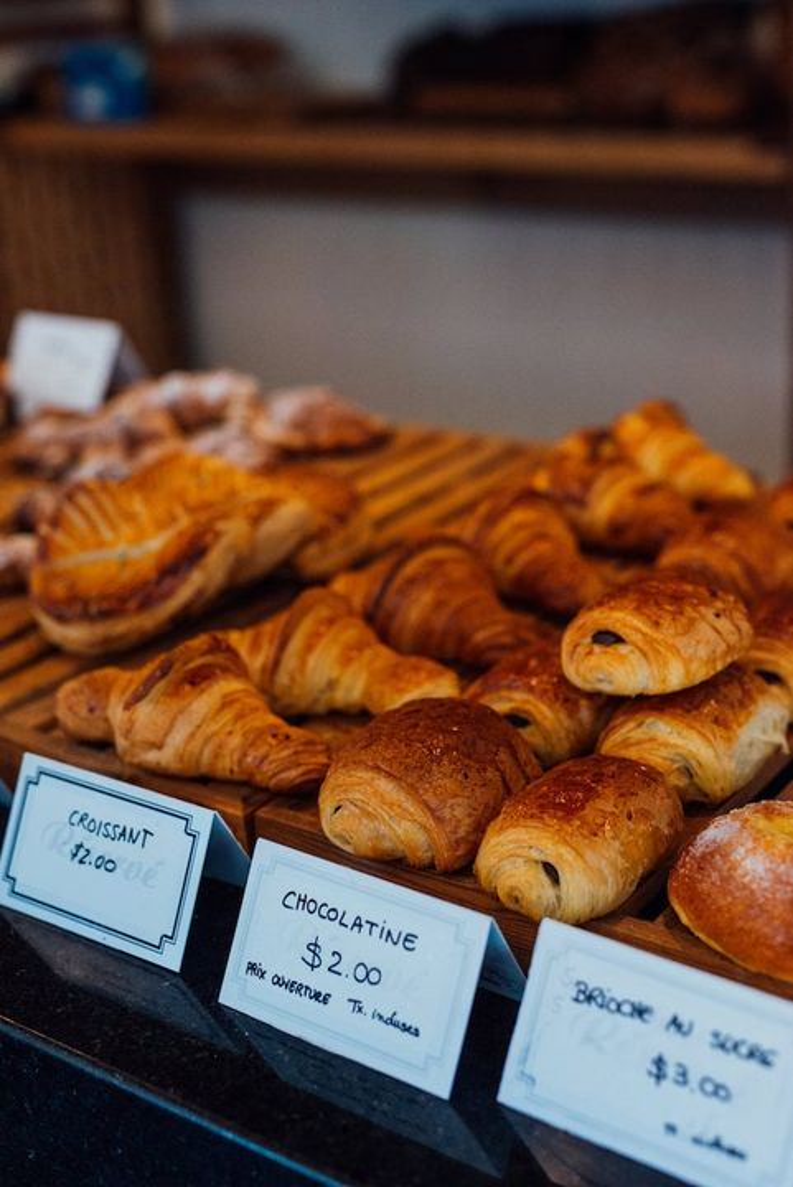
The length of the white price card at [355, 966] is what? roughly 95 millimeters
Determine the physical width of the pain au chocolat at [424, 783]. roughly 84 millimeters
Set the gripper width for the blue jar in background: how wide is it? roughly 80 millimeters
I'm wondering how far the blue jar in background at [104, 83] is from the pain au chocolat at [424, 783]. roughly 1361 millimeters
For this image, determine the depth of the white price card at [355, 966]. roughly 794 millimeters
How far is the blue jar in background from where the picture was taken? roughly 2024 millimeters
